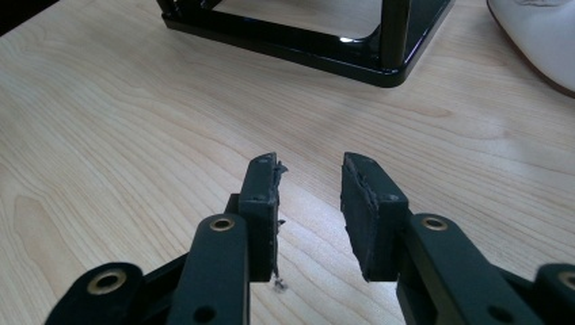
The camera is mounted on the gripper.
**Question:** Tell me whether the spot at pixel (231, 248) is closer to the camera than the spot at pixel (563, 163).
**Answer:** yes

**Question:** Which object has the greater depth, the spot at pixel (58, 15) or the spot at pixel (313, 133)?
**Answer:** the spot at pixel (58, 15)

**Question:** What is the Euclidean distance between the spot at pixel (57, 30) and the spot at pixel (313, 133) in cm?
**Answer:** 39.7cm

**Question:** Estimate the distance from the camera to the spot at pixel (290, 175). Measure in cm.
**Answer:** 18.7cm

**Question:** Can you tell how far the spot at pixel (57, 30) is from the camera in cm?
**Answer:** 38.3cm

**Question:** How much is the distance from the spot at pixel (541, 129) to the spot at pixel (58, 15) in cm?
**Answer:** 55.7cm

